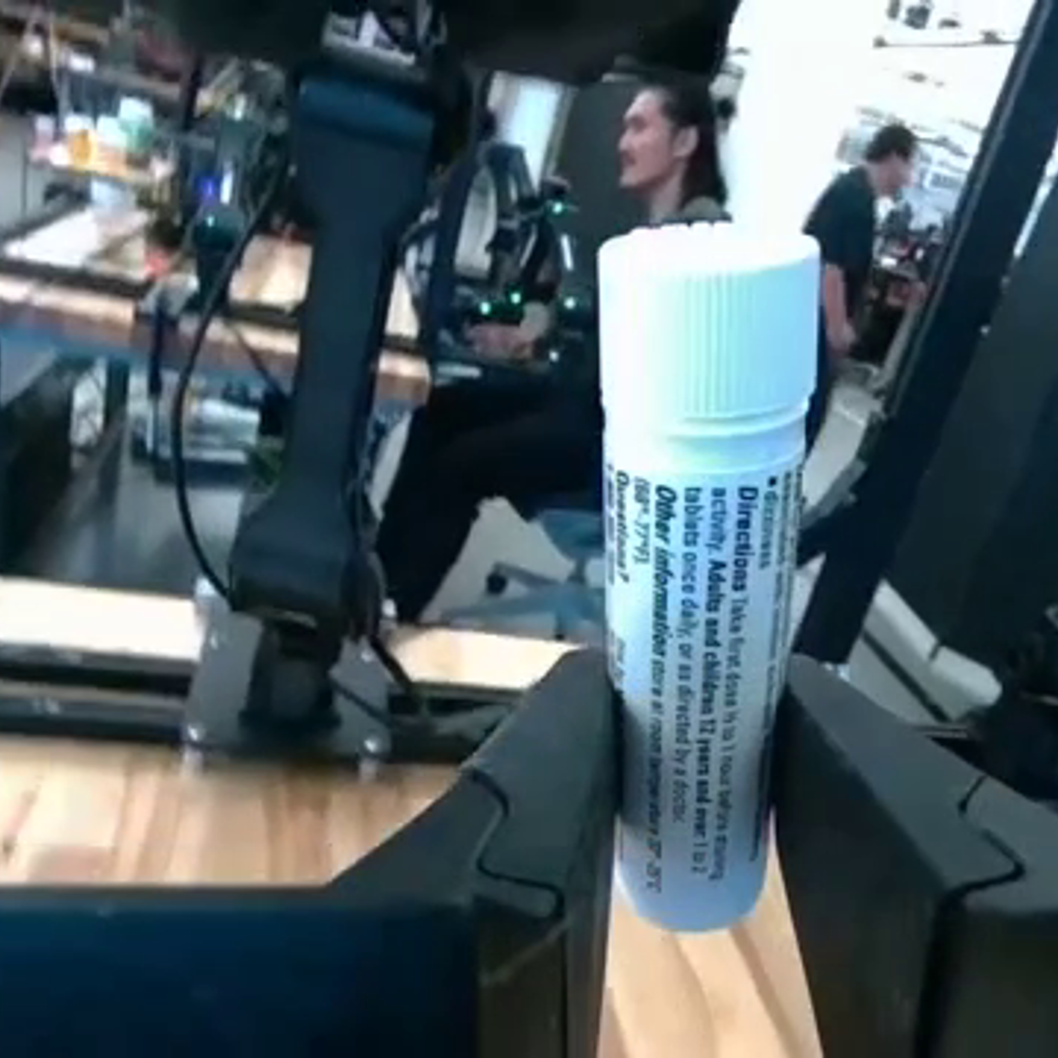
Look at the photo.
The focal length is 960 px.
How wide should I open the fingers to get around the white bottle at pixel (709, 283)? Round it.

Side to side, the width of the white bottle at pixel (709, 283) is about 0.02 metres.

What's the distance to the white bottle at pixel (709, 283) from the camera position? Round it.

Measured from the camera, the white bottle at pixel (709, 283) is 0.08 metres away.

